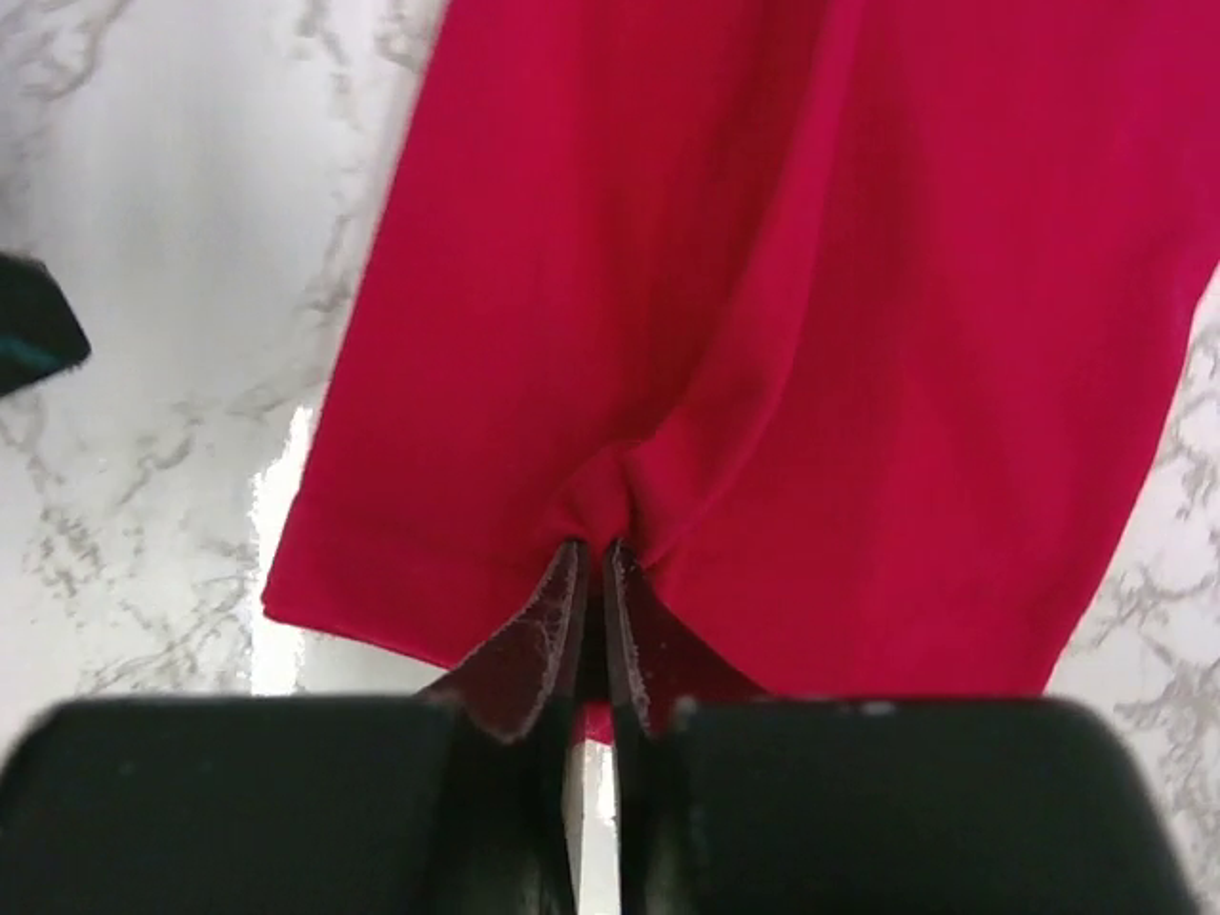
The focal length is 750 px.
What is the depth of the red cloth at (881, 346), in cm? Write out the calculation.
True size ≈ 19.9 cm
Endpoints: (344, 346), (1182, 346)
Apparent size = 1182 − 344 = 838 px
Distance from the camera = focal length × true size ÷ apparent size = 750 × 19.9 ÷ 838 = 17.8 cm
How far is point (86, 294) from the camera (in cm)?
15.4
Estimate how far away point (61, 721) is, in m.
0.035
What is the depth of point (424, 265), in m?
0.159
